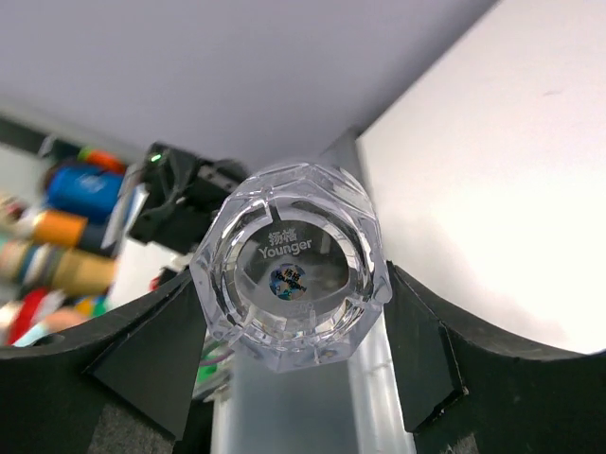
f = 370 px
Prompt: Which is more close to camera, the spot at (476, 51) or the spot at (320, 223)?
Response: the spot at (320, 223)

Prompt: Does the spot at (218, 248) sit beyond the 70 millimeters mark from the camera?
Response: yes

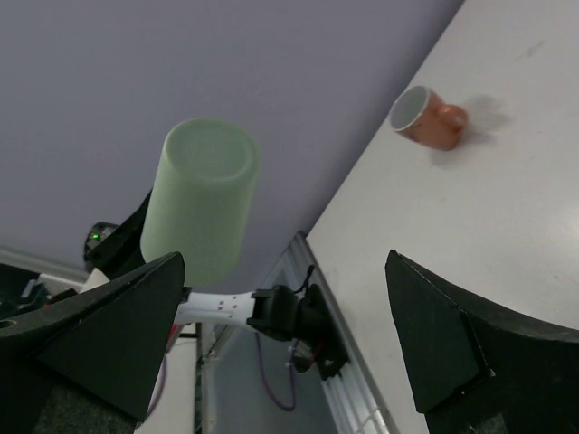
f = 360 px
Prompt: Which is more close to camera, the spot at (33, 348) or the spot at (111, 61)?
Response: the spot at (33, 348)

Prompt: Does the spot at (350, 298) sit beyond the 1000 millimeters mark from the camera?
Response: no

